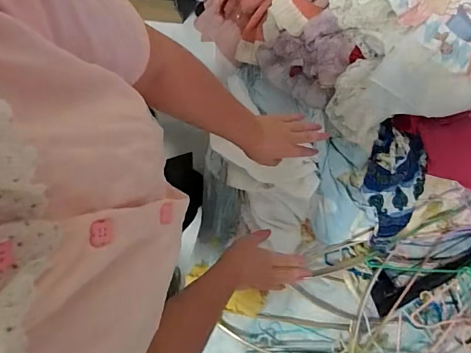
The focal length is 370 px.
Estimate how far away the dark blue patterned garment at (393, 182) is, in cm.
75.3
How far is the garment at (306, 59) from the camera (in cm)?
77.5
